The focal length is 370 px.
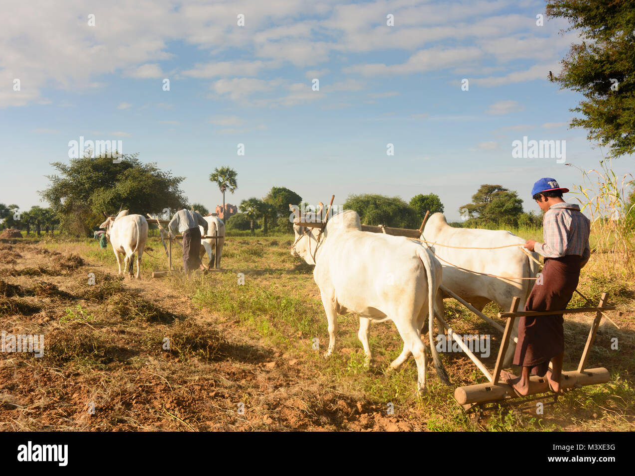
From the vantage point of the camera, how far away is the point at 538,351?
11.4ft

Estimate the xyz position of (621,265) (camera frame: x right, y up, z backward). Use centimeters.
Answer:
(621, -56, -767)

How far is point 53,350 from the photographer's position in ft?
15.2

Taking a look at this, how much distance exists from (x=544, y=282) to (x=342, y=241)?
2.41m

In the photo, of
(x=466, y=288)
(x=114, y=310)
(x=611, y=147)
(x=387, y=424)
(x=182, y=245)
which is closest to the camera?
(x=387, y=424)

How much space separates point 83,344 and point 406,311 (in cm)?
406

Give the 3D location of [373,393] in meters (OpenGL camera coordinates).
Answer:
(0.61, -1.69, -4.07)

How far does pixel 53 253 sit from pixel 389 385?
19.7 meters

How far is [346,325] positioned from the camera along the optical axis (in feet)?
22.1

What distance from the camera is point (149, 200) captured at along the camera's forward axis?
3031 centimetres

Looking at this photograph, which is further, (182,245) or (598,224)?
(182,245)

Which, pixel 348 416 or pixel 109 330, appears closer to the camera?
pixel 348 416

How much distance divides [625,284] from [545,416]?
5.20 metres

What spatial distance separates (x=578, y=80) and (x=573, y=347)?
10.7 m

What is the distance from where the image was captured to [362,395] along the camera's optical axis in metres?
4.03

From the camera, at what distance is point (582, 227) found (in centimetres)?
328

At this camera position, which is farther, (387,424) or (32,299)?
(32,299)

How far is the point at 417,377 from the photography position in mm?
4246

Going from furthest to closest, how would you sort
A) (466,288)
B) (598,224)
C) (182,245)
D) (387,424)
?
(182,245), (598,224), (466,288), (387,424)

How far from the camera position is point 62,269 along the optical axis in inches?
470

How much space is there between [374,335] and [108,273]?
375 inches

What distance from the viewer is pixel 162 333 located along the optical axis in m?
5.45
